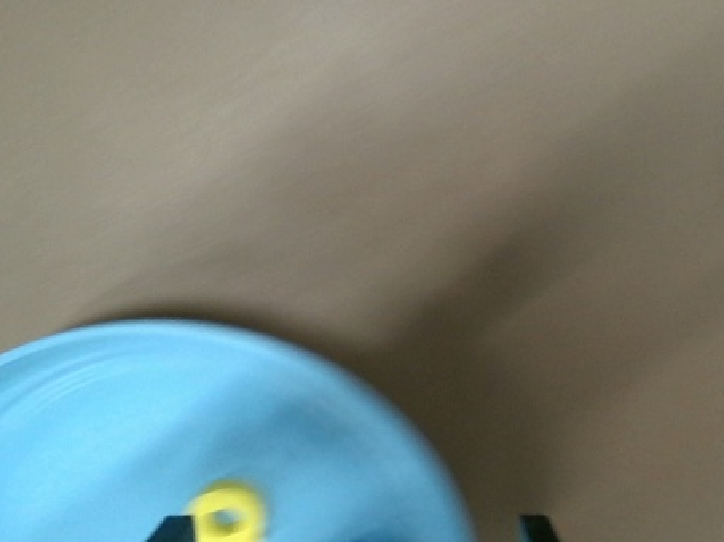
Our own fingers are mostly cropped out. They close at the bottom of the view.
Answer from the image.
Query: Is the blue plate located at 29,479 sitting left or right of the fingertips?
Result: Left.
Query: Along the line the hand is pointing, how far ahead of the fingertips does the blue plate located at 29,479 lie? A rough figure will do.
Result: 4 cm.
